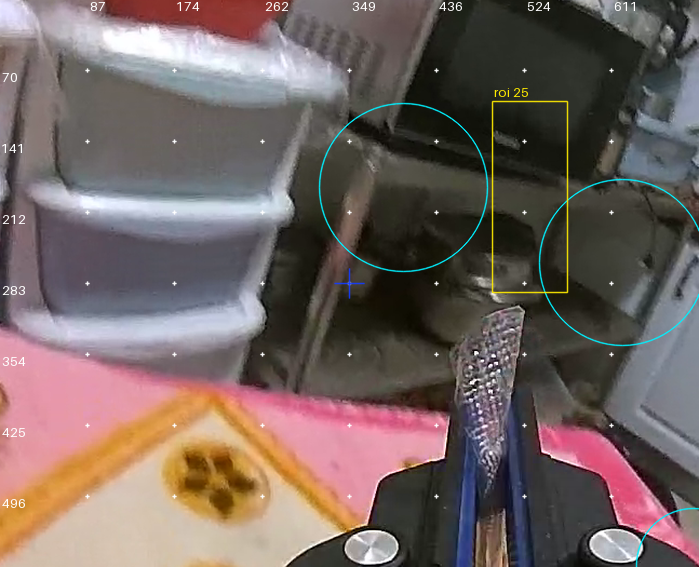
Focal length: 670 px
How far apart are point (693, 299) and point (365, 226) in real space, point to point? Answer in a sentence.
I get 0.95m.
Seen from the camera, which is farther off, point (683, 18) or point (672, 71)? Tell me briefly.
Point (672, 71), I'd say.
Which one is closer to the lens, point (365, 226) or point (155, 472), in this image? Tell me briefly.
Point (155, 472), by the look of it.
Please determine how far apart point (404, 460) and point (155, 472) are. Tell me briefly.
About 0.24m.
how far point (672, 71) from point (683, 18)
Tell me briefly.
~0.38m
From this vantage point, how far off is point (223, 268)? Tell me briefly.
Somewhere near 0.84m.
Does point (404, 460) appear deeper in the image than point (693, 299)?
no
